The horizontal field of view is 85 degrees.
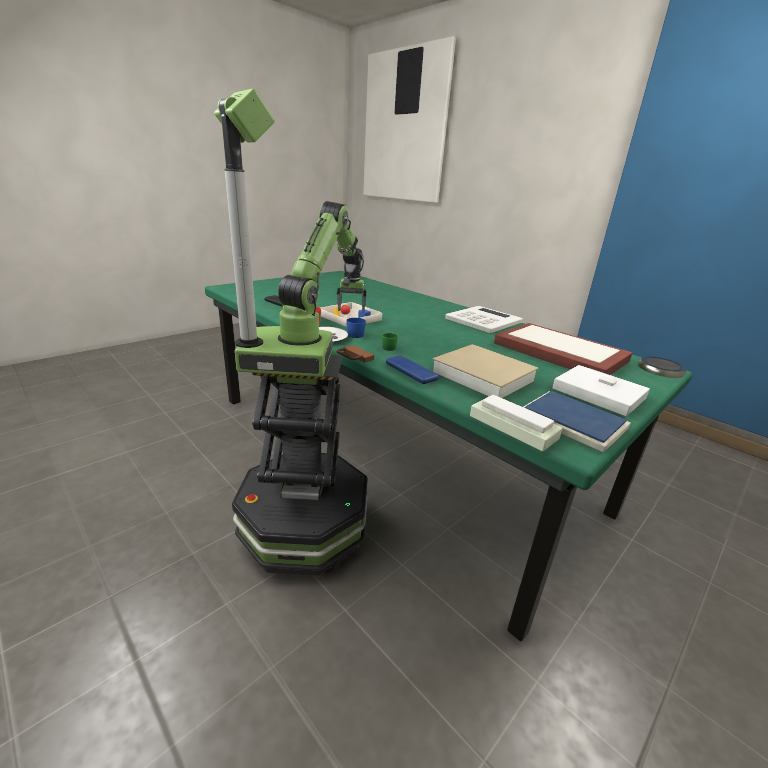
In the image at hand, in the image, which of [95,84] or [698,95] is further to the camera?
[95,84]

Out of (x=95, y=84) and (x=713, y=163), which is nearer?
(x=713, y=163)

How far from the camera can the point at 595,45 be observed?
2.666 meters

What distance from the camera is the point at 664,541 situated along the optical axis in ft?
6.281

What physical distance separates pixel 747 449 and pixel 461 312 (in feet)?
6.801

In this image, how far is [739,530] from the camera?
2008 mm

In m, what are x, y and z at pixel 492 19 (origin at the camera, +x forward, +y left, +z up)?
(3.070, -0.797, 2.677)

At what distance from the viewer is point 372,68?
3868mm

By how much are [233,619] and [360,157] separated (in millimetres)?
4321

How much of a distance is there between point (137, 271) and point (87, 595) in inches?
110.42

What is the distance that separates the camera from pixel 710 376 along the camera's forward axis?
264.3 centimetres

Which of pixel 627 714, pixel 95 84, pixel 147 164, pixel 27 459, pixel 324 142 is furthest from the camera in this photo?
pixel 324 142

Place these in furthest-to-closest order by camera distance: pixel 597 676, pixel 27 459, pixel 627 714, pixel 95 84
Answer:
pixel 95 84, pixel 27 459, pixel 597 676, pixel 627 714

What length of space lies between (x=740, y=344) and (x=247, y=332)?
2.814m

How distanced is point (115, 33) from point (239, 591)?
371.1 cm

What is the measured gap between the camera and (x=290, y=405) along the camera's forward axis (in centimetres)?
149.9

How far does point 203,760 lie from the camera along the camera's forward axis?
3.633ft

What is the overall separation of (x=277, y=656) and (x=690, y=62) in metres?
3.507

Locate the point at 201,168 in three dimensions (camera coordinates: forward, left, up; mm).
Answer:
(3560, 1555, 1836)

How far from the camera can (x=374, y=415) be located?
9.124 ft

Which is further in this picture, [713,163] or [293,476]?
[713,163]

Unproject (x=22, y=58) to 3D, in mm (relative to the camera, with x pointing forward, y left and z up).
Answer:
(2638, 2281, 2054)

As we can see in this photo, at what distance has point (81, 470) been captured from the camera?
6.933 ft
